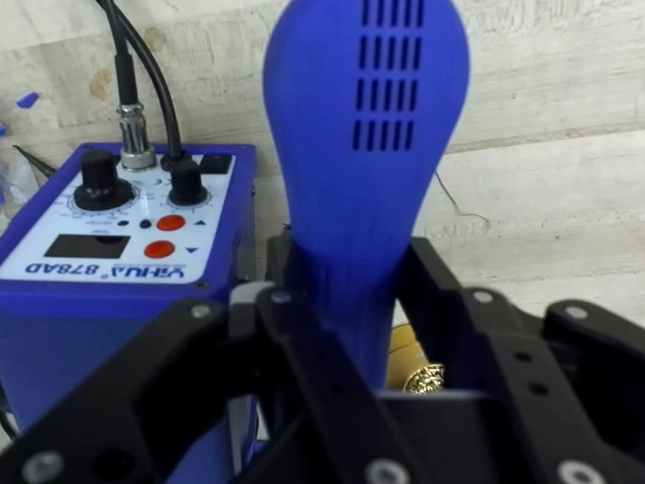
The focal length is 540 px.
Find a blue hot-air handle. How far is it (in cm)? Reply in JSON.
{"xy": [365, 75], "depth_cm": 12.4}
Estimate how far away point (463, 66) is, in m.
0.134
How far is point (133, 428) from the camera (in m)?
0.087
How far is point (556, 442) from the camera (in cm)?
7.5
